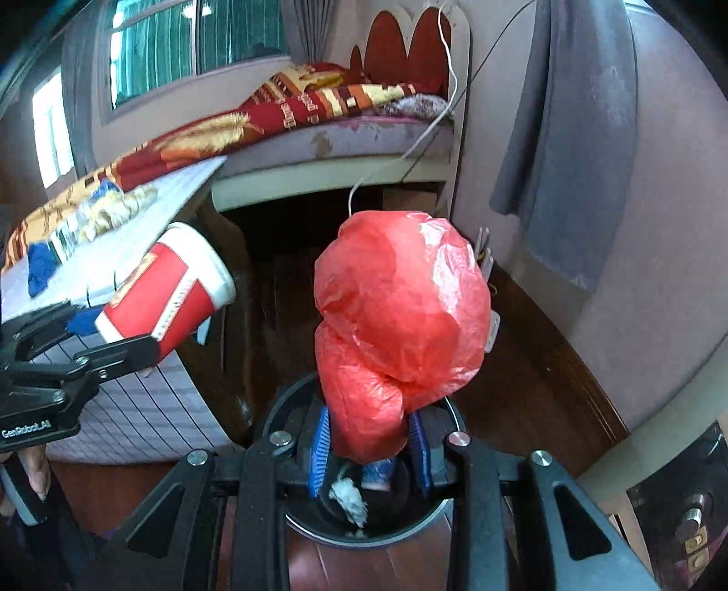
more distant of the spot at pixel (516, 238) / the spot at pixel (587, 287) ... the spot at pixel (516, 238)
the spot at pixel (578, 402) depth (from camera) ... 53.0 centimetres
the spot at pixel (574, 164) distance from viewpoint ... 30.3 centimetres
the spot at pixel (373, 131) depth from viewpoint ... 68.1 centimetres
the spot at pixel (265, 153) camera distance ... 63.4 centimetres
